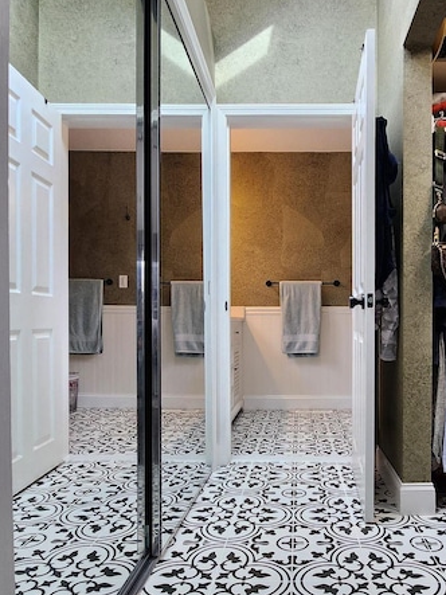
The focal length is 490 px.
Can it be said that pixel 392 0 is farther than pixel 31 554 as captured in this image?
Yes

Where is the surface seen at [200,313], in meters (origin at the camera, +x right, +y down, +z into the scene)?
(-0.11, 0.11, 3.03)

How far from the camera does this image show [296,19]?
9.23ft

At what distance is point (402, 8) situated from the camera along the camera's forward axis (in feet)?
6.60

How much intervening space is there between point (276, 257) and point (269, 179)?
2.28ft

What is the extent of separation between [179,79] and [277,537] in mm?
1943

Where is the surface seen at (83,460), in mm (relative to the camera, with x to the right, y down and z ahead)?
(-417, 507, 1564)

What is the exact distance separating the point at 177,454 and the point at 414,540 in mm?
1240

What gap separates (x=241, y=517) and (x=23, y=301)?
1.23 meters

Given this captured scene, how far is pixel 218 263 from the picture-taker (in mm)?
2664

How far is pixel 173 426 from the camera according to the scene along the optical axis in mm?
2619

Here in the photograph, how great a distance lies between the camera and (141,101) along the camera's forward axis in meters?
1.72

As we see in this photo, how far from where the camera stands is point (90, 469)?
156 centimetres

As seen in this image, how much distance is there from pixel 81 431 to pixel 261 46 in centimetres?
232

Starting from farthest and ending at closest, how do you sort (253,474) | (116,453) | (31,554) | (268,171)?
(268,171), (253,474), (116,453), (31,554)

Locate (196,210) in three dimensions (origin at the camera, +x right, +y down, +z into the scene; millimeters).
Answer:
(-131, -500, 2972)

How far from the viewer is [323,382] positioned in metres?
4.33

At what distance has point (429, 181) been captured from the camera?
6.30 ft

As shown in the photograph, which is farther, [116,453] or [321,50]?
[321,50]

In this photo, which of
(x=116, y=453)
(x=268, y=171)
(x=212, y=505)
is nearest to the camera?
(x=116, y=453)

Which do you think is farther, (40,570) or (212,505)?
(212,505)

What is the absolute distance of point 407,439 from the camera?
6.17 ft

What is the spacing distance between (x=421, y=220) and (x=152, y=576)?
161 centimetres
